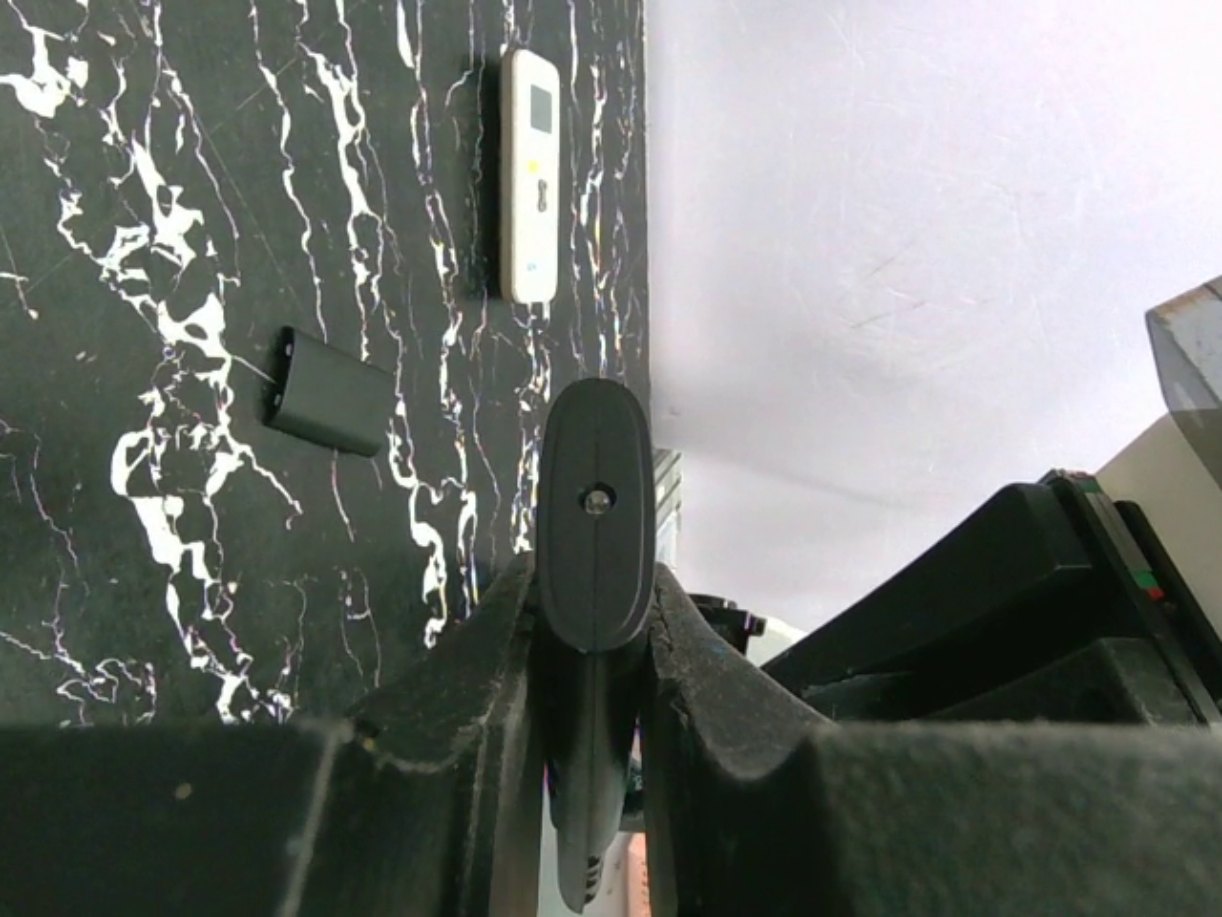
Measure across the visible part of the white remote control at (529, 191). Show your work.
Real size ≈ 13.2 cm
Edge pixels: (528, 301), (531, 52)
Size in the image = sqrt((531 - 528)^2 + (301 - 52)^2) = 249 px
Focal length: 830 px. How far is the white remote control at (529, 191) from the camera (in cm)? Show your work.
Depth = focal length * real size / size in the image = 830 * 13.2 / 249 = 44.0 cm
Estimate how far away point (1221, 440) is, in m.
0.14
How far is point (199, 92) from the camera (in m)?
0.27
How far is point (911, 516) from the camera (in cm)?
79.7
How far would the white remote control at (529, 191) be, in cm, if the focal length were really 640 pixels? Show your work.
Depth = focal length * real size / size in the image = 640 * 13.2 / 249 = 33.9 cm
